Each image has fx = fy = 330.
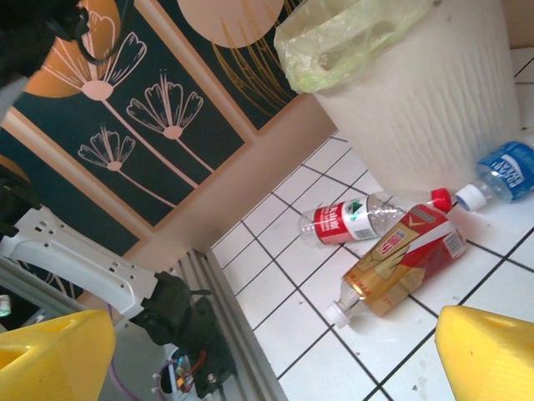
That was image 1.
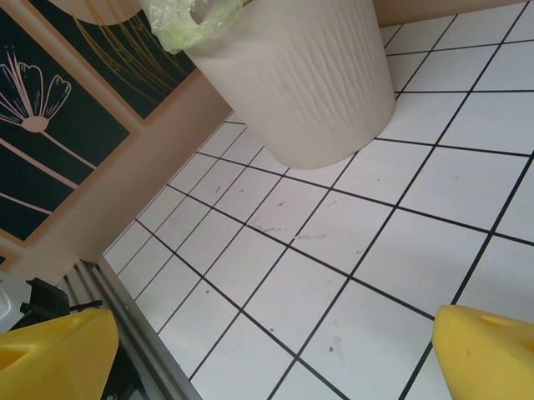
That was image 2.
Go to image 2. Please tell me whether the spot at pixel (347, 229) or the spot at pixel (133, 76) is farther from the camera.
The spot at pixel (133, 76).
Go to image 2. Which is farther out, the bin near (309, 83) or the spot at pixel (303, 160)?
The spot at pixel (303, 160).
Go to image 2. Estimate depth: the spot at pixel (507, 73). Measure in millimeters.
420 millimetres.
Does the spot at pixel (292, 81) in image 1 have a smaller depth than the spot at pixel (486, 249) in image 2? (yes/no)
No.
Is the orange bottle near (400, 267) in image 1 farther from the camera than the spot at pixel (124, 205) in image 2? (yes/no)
No.
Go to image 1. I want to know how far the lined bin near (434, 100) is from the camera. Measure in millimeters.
372 millimetres.
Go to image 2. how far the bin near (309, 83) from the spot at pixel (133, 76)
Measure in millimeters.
490 millimetres.
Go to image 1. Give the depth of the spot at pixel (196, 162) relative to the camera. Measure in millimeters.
791 millimetres.
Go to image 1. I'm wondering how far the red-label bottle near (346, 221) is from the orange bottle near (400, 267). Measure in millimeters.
123 millimetres.
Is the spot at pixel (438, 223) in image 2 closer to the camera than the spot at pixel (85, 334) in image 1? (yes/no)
No.
